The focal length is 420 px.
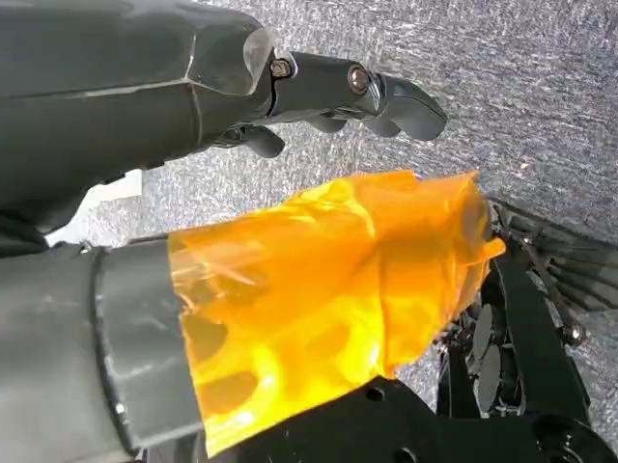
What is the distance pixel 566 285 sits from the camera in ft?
1.801

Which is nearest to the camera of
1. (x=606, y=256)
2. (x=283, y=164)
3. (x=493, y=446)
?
(x=493, y=446)

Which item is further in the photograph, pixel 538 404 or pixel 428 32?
pixel 428 32

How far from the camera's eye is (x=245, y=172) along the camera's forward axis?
3.384 feet

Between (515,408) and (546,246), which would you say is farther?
(546,246)

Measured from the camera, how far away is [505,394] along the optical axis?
1.025 ft

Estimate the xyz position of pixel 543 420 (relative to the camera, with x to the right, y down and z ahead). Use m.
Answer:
(0.154, 0.125, 0.261)

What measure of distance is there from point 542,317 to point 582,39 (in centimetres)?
36.0

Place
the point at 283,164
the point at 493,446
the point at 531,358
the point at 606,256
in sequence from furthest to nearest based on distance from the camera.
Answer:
1. the point at 283,164
2. the point at 606,256
3. the point at 531,358
4. the point at 493,446

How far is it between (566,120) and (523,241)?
0.556 ft

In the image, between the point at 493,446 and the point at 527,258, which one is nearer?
the point at 493,446

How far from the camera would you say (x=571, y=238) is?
0.537 m

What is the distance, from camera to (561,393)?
290 mm

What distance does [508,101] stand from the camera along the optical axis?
565mm

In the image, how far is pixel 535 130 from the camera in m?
0.549

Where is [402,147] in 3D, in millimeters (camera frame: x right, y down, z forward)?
(161, -146, 705)

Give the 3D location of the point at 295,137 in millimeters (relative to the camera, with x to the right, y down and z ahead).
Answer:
(-26, -198, 874)

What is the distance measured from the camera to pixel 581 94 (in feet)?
1.642

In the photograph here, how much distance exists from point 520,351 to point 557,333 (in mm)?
67

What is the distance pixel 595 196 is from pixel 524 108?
0.150 m

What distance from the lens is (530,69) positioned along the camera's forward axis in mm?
536

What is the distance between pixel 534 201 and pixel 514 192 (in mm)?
31

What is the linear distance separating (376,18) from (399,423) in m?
0.665
